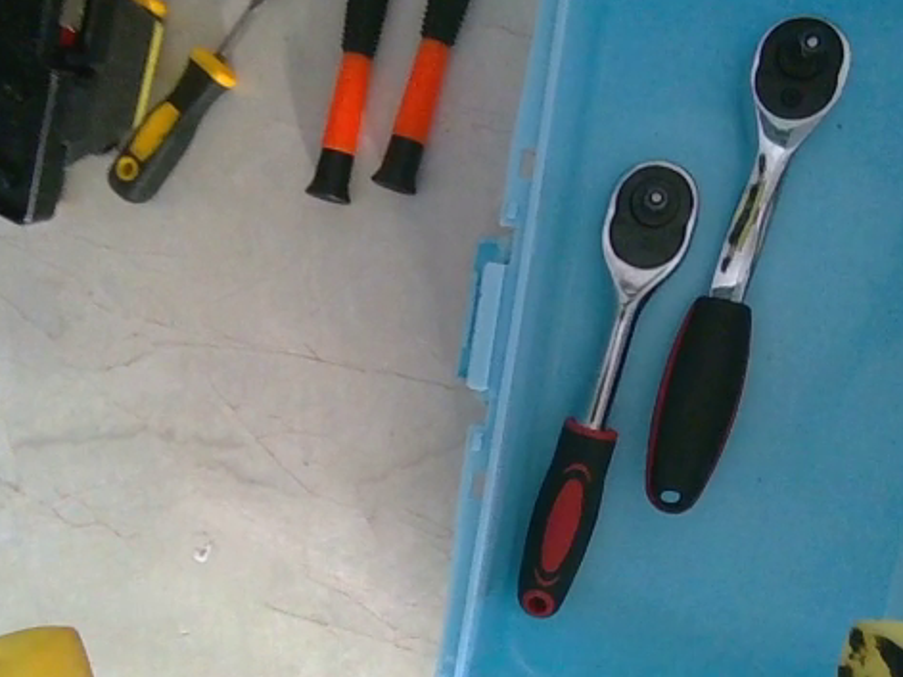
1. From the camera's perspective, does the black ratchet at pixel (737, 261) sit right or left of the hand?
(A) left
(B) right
(B) right
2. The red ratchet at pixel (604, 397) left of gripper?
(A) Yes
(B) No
(B) No
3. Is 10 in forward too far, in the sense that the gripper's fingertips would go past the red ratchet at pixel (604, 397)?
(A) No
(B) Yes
(B) Yes
